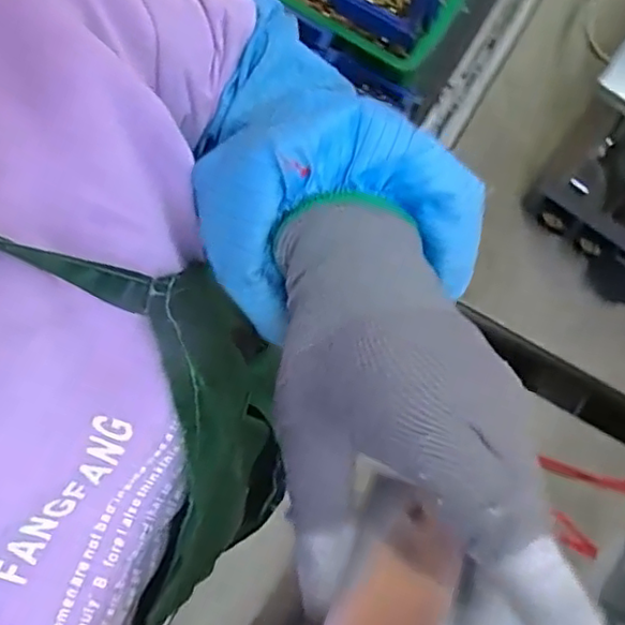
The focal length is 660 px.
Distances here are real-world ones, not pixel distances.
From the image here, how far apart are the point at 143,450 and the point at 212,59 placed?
18.3 centimetres

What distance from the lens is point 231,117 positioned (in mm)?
305

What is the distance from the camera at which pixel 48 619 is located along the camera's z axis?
243 millimetres

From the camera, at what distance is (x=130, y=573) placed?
0.275 metres

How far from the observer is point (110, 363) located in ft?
0.831

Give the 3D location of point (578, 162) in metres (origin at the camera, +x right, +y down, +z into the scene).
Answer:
(0.274, -0.154, 0.658)

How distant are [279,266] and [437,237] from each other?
67mm

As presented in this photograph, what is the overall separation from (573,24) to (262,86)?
578mm

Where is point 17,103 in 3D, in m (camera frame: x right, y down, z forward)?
(-0.094, -0.068, 0.223)

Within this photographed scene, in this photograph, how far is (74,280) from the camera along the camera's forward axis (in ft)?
0.781

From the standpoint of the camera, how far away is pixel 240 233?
25.9cm

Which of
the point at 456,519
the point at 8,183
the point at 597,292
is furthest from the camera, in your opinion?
the point at 597,292

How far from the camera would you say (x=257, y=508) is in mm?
542

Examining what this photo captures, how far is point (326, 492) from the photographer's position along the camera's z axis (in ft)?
0.695

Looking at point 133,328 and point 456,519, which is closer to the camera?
point 456,519

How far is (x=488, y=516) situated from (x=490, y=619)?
46 mm

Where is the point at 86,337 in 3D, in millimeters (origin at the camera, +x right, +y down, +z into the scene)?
(-80, 9, 246)

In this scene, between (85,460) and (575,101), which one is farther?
(575,101)

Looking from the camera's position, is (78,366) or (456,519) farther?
(78,366)

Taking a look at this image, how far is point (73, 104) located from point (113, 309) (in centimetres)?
7.3

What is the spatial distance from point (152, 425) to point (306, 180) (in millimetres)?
112

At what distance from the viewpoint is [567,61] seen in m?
0.734

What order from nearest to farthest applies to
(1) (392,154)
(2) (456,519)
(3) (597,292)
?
(2) (456,519) < (1) (392,154) < (3) (597,292)
